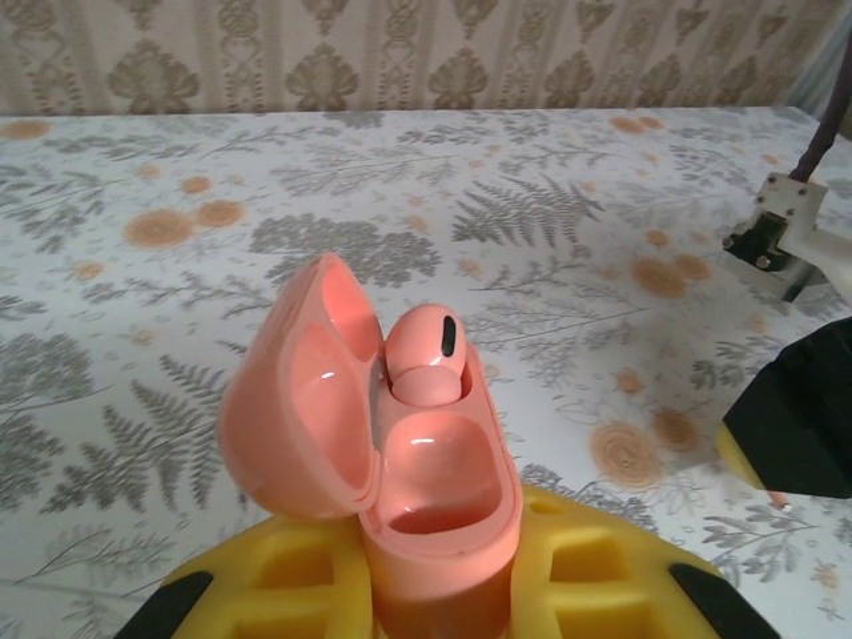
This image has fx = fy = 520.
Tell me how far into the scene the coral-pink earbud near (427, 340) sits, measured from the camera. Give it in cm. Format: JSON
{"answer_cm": 8.9}
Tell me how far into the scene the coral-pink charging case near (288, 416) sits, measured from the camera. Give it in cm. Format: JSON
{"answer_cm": 5.3}
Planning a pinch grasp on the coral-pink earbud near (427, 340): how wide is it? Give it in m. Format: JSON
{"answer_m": 0.014}
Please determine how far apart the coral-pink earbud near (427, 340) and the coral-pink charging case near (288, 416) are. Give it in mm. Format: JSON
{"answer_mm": 39}
